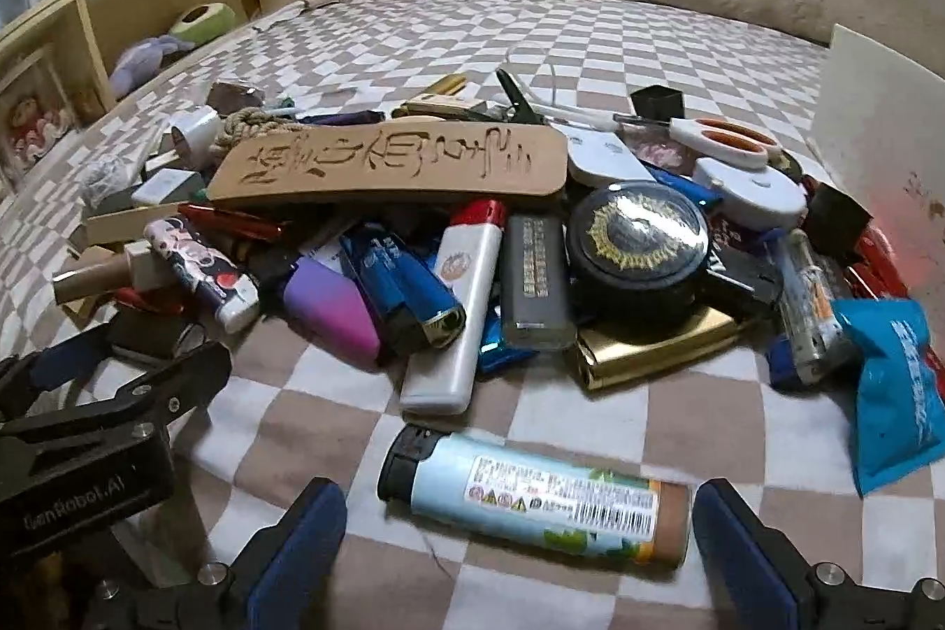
1. Would a gripper moving from the pale blue lighter to the orange-handled scissors need to go rightward in the frame?
yes
2. If you listed the objects in the order a Hebrew reader scans a line, which comes first, the orange-handled scissors or the pale blue lighter?
the orange-handled scissors
3. If the gripper always grabs whichever remaining object is closest to the camera, would it grab the pale blue lighter earlier than the orange-handled scissors?
yes
4. If the camera were focused on the orange-handled scissors, would switching to the pale blue lighter mean focusing farther away?
no
5. If y coordinates were measured upward from the bottom edge of the photo, which of the orange-handled scissors or the pale blue lighter would have the larger y?
the orange-handled scissors
